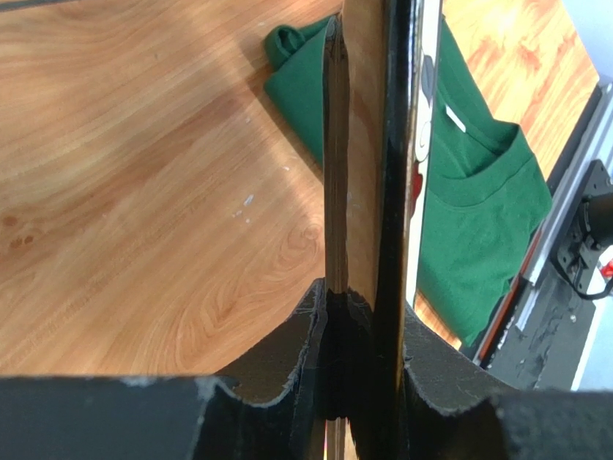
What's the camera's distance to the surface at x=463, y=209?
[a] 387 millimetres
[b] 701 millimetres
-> a
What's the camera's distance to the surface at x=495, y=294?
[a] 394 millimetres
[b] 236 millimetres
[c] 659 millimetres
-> a
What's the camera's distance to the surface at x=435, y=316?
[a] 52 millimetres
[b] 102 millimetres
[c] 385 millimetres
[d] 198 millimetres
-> c
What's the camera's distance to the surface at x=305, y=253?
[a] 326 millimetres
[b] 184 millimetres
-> a
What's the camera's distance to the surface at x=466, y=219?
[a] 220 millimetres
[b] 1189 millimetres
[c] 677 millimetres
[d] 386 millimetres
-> d
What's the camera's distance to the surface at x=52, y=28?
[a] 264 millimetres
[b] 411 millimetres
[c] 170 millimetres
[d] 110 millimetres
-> a
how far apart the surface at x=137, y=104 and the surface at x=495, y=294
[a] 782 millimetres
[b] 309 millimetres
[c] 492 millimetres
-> b
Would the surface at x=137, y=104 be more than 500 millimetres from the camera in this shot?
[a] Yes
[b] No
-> b
